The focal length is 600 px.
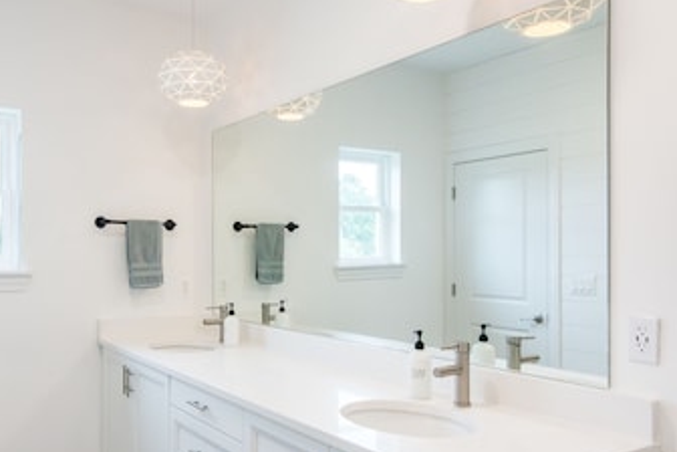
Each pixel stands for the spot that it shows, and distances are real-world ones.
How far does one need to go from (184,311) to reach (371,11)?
1.88 metres

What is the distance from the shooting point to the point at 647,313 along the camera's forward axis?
5.31ft

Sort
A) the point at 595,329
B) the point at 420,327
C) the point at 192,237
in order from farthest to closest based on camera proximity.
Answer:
the point at 192,237, the point at 420,327, the point at 595,329

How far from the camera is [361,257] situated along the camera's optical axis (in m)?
2.52

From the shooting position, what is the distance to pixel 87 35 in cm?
309

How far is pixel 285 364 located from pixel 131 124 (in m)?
1.61

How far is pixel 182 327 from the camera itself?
3.26 metres

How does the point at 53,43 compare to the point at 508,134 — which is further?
the point at 53,43

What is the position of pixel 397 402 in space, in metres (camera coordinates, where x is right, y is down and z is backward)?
(0.18, 0.56, -1.90)

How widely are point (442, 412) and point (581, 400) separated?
37cm

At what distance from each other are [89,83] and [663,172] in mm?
2647

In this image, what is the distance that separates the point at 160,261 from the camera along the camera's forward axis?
319cm

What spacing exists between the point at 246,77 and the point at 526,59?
65.1 inches

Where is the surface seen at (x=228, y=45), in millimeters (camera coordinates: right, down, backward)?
(-612, -974, -3293)

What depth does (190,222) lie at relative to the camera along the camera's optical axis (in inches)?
134

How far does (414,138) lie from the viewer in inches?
89.3

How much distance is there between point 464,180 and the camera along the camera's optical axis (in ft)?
6.82

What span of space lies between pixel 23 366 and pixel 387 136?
81.8 inches

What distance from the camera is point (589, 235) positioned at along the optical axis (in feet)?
5.72

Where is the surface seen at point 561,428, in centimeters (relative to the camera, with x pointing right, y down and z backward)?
(58, 54, -165)

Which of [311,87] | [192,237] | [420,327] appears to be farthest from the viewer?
[192,237]

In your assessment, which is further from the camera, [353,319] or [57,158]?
[57,158]

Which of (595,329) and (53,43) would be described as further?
(53,43)
